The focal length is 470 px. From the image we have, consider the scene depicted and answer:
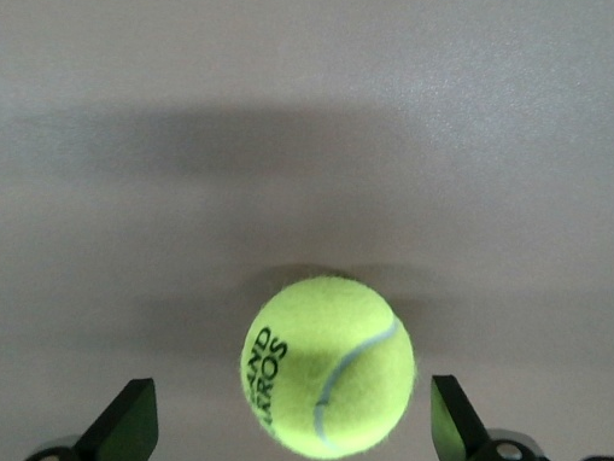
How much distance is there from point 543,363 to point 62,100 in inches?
9.26

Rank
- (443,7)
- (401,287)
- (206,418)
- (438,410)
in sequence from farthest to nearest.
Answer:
(206,418) → (401,287) → (443,7) → (438,410)

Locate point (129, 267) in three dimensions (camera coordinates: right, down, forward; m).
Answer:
(-0.079, 0.016, 0.211)

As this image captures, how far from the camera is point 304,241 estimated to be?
20.0cm

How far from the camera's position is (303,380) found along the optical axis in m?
0.15

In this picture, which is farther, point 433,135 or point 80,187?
point 80,187

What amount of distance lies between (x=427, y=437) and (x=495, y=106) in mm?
149

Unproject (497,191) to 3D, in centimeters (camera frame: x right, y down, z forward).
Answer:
(7.8, -1.6, 18.7)

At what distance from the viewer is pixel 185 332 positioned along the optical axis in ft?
0.70

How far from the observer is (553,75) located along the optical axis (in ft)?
0.57

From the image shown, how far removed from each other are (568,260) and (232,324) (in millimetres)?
147

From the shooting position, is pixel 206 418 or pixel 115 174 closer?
pixel 115 174

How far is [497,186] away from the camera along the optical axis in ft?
0.61

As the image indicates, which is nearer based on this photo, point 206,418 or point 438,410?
point 438,410

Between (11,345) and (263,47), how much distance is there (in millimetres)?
181

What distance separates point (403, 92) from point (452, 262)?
2.89 inches

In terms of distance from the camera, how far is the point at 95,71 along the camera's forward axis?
0.19m

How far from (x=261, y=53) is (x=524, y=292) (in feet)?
0.48

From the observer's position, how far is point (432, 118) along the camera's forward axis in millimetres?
183

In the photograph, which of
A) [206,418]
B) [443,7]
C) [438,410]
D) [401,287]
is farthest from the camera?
[206,418]

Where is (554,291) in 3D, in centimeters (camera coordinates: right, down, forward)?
(10.5, 2.6, 19.3)

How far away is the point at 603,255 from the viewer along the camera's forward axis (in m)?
0.19

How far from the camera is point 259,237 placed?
201 mm
